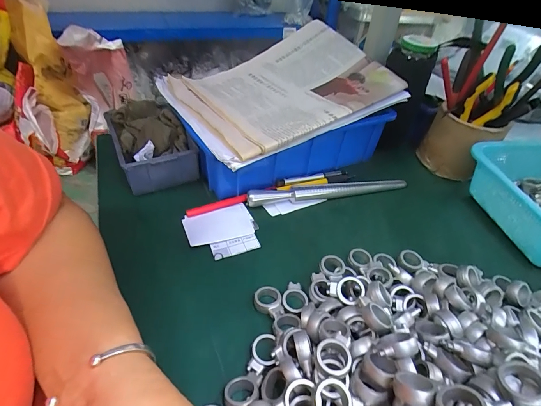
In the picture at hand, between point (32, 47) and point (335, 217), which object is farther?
point (32, 47)

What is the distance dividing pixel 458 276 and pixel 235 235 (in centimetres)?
24.5

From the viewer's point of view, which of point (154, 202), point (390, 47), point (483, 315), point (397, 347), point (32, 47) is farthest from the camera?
point (32, 47)

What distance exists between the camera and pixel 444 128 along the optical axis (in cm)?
44.7

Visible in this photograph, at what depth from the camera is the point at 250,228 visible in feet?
1.193

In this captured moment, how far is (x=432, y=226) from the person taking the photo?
0.427 metres

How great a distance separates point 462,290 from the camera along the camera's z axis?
296mm

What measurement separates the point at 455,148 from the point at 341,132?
19.2cm

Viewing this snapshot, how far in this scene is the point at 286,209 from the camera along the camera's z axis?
397 mm

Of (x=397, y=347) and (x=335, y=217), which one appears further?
(x=335, y=217)

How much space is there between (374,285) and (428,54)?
1.119 ft

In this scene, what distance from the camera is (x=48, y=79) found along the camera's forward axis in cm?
140.7

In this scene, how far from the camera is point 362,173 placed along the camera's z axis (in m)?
0.457

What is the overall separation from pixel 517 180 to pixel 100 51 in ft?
5.644

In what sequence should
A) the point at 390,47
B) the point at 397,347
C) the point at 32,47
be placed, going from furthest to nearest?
the point at 32,47 → the point at 390,47 → the point at 397,347

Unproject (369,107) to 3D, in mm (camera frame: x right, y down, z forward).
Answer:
(130, -125, 393)

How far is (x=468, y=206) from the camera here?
44.6 centimetres

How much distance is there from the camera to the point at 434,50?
417mm

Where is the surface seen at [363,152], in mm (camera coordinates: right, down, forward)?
(145, -79, 471)

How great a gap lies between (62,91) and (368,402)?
1.889 meters

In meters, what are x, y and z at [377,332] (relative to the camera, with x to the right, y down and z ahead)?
(0.089, 0.107, 0.248)

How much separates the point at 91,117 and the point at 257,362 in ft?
6.019

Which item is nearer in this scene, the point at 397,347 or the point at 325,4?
the point at 397,347
